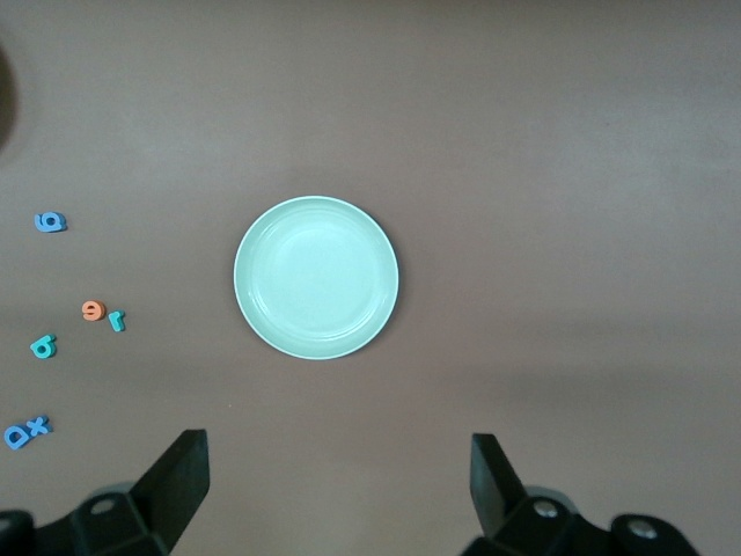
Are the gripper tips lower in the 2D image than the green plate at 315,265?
yes

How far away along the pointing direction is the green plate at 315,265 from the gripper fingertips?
around 39.9 centimeters

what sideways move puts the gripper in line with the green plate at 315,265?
left by 5.7 centimeters

